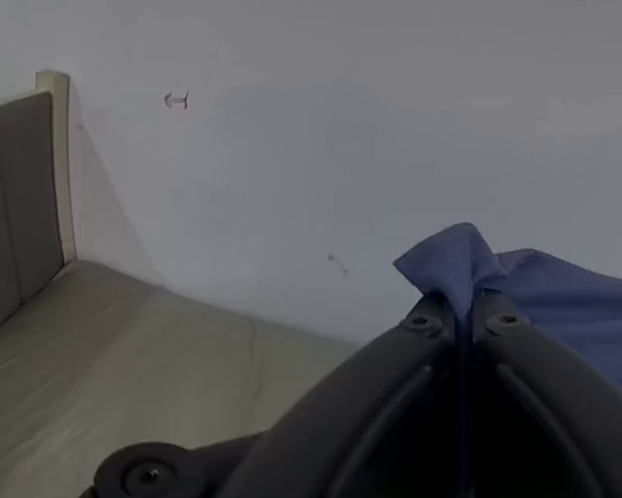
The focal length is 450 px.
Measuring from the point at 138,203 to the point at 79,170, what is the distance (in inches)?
6.27

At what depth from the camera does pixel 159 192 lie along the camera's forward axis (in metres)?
0.85

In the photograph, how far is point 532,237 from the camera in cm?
70.2

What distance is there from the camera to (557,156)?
62.1 centimetres

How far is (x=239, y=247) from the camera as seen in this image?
0.85 metres

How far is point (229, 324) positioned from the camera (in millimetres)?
883

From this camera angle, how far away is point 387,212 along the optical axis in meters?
0.74

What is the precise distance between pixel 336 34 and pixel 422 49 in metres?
0.13

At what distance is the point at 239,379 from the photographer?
0.77 m

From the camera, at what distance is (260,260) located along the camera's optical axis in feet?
2.81

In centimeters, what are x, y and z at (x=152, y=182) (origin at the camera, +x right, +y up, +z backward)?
(-30.6, 10.8, -84.2)

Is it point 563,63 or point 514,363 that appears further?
point 563,63

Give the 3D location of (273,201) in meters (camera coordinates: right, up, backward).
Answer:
(-0.065, 0.079, -0.788)

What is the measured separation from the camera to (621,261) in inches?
26.98

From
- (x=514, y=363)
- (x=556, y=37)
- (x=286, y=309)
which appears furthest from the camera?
(x=286, y=309)

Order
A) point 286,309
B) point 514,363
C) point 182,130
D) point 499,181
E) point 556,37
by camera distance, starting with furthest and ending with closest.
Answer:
1. point 286,309
2. point 182,130
3. point 499,181
4. point 556,37
5. point 514,363

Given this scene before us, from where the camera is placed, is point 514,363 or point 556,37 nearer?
point 514,363

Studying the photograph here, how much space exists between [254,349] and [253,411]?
0.14 m

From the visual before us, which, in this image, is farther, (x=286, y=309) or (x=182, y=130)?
(x=286, y=309)

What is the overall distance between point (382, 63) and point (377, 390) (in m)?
0.63

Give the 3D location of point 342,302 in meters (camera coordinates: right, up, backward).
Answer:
(0.056, -0.100, -0.855)

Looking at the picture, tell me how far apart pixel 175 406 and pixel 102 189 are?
0.45 m

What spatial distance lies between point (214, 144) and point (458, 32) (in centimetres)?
44.8
